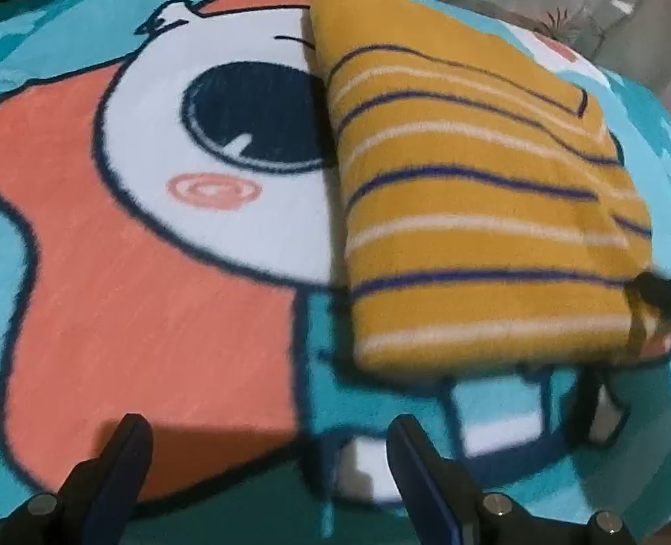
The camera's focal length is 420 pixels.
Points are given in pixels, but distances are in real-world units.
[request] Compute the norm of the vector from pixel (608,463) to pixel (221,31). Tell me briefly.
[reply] Best guess: 375mm.
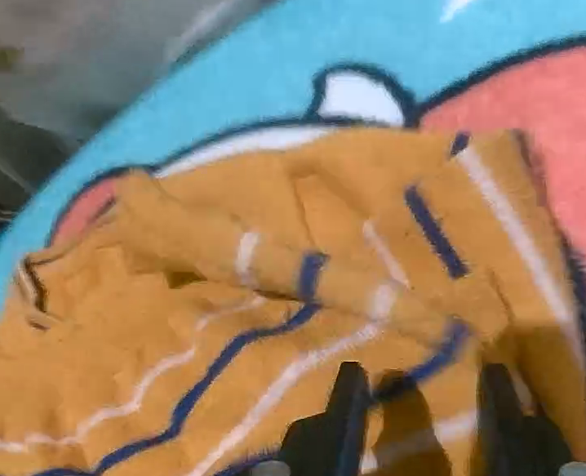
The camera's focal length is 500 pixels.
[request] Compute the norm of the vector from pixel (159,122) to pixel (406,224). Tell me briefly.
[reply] Best guess: 199mm.
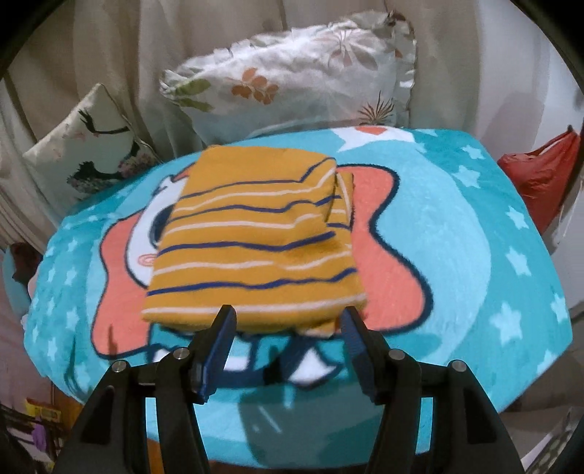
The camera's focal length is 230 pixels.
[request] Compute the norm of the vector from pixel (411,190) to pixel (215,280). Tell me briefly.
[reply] Best guess: 260mm.
